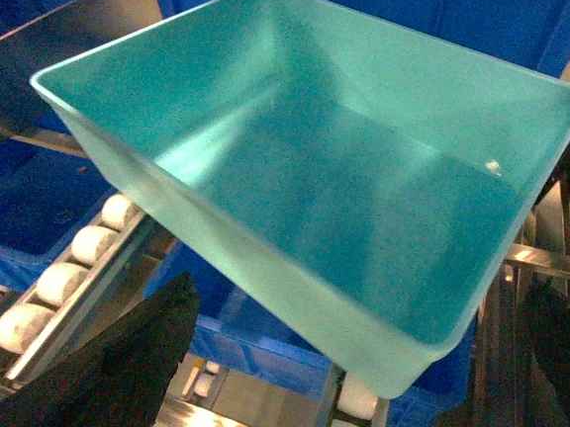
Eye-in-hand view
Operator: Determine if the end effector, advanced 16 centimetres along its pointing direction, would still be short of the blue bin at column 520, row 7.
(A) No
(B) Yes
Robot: (B)
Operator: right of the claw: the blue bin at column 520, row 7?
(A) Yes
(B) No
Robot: (A)
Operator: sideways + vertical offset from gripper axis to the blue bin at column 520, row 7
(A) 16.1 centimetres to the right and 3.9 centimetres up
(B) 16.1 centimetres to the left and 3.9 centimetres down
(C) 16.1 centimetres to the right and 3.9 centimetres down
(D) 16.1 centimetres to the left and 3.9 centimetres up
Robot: (A)
